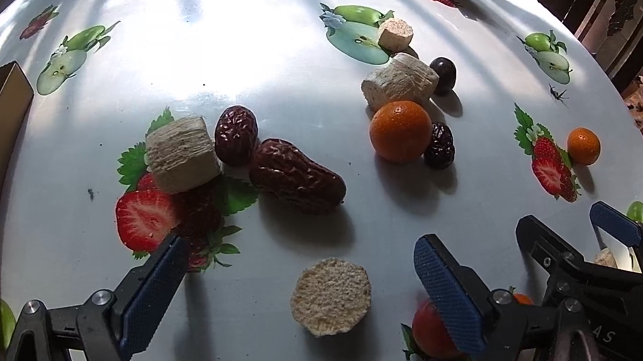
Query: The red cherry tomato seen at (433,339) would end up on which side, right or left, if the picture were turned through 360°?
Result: right
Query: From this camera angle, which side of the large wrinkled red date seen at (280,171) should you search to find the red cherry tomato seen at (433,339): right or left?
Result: right
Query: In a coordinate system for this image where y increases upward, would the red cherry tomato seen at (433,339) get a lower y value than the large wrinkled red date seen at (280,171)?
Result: yes
